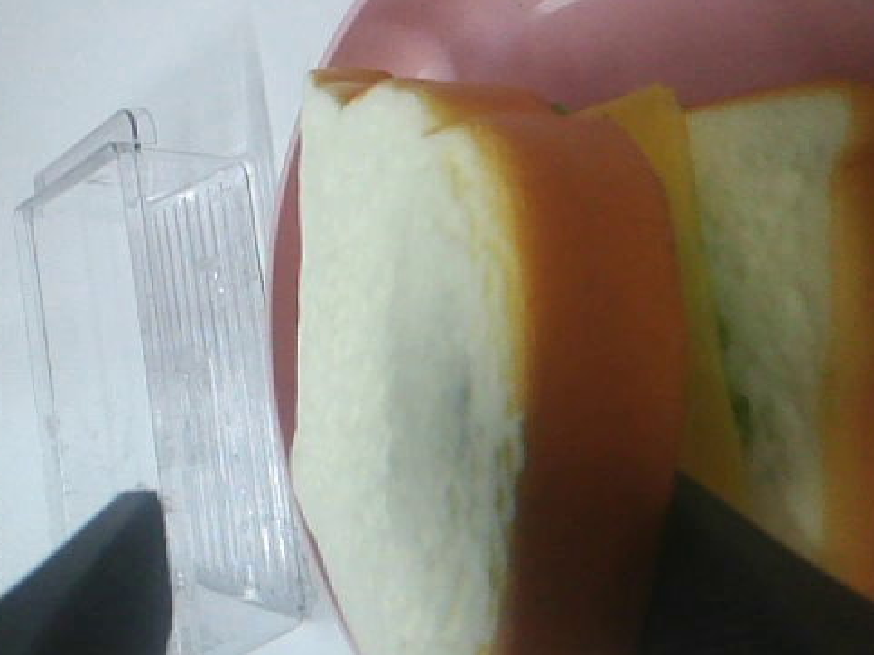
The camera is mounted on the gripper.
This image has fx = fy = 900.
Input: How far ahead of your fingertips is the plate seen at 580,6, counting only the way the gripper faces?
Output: Roughly 10 cm.
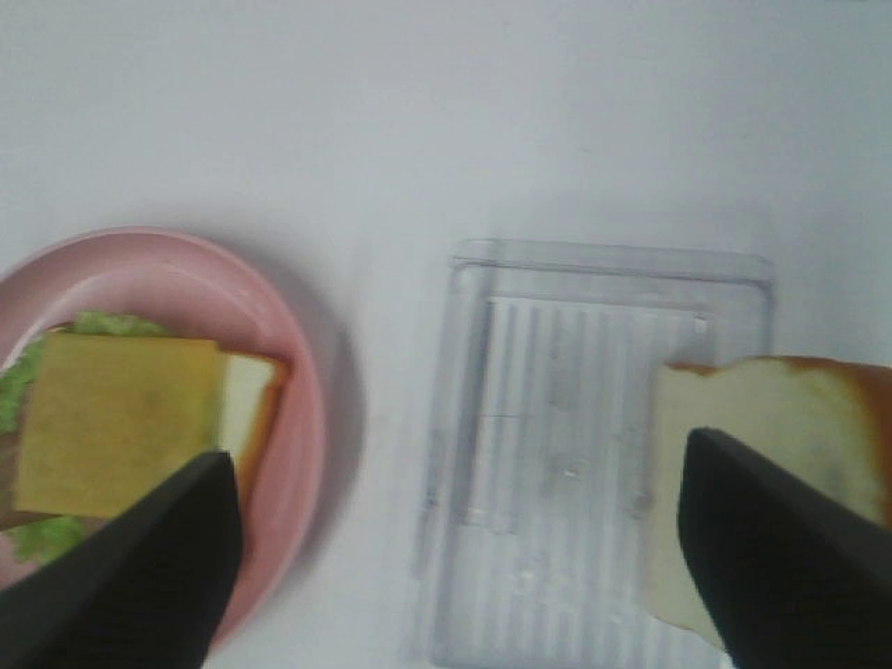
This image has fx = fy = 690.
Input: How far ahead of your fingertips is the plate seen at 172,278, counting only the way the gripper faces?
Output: Roughly 23 cm.
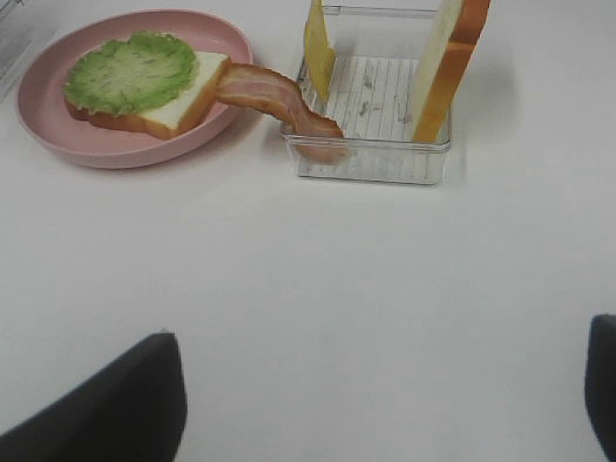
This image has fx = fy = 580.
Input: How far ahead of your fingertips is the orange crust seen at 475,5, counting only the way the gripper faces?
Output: Roughly 33 cm.
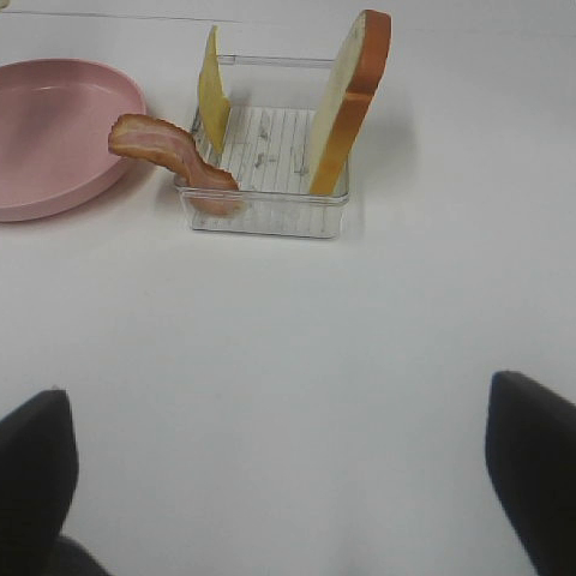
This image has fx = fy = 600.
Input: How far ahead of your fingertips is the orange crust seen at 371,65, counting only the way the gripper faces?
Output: Roughly 32 cm.
